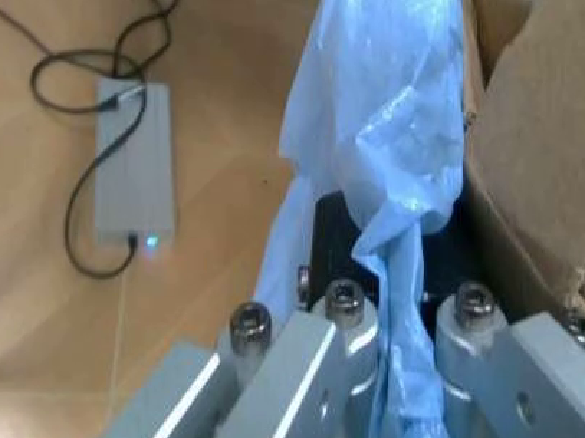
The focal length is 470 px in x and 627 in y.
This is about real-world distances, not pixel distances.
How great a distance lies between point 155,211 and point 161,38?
0.369 m

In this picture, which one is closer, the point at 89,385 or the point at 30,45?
the point at 89,385

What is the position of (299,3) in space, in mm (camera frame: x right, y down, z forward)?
(23, -472, 1338)

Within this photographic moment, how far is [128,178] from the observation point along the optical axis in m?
0.936

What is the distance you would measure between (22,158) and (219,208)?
370 mm

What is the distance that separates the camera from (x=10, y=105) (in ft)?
3.108

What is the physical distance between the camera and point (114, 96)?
98.2 cm

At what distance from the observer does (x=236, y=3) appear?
1.251 m

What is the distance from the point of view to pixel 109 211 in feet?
2.961

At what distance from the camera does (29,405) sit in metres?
0.797

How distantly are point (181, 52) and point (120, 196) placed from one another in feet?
1.141

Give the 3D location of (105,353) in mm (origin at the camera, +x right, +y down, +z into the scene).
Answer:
(-322, 175, 859)

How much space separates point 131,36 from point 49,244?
1.359ft

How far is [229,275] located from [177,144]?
249 mm

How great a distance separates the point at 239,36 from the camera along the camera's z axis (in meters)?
1.216

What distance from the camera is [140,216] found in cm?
92.0

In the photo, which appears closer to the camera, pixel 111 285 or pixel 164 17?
pixel 111 285

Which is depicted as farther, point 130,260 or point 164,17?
point 164,17

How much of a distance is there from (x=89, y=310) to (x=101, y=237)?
0.099 metres

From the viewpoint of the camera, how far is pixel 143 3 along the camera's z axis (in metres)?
1.142

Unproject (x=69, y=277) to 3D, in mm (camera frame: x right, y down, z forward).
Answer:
(-394, 77, 881)
